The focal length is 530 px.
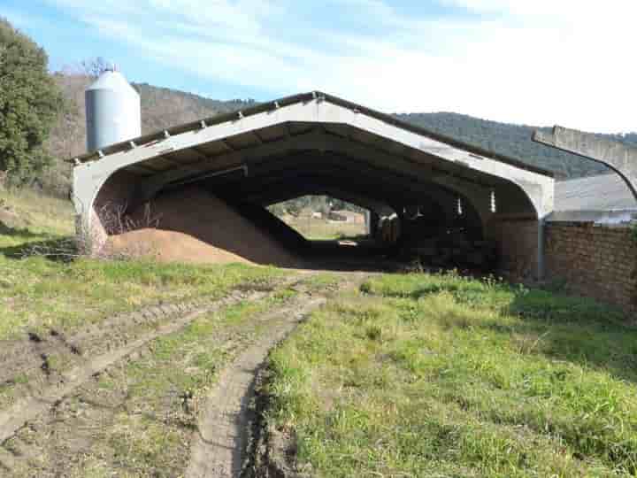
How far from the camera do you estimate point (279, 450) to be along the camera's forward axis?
157 inches

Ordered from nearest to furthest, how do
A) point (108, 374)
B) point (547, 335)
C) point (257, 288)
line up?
point (108, 374), point (547, 335), point (257, 288)

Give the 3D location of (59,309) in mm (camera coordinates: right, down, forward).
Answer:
(-4444, 1208, 9039)

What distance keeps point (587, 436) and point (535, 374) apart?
1.45 meters

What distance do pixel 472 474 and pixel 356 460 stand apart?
2.58 ft

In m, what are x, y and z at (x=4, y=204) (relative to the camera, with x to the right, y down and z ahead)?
(-15.55, -1.69, 26.09)

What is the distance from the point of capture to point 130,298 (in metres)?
9.96

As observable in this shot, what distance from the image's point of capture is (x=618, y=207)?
10.5 meters

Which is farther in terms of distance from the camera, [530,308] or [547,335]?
[530,308]

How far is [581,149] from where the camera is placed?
9016 millimetres

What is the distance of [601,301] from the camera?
10.5 meters

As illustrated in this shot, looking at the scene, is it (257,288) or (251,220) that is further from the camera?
(251,220)

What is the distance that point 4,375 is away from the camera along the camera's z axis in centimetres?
583

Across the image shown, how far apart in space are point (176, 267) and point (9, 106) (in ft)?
51.0

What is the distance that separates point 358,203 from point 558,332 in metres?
26.6

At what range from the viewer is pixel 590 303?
9633 mm

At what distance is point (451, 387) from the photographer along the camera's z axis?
5.08m

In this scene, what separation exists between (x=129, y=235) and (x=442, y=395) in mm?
12713

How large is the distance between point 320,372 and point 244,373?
2.99ft

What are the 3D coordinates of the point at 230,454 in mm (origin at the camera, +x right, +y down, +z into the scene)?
(-698, 1707, 4172)

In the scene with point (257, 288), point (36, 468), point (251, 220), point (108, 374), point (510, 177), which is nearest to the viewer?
point (36, 468)

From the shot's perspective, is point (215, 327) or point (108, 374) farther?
point (215, 327)

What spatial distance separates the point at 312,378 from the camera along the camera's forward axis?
5402mm
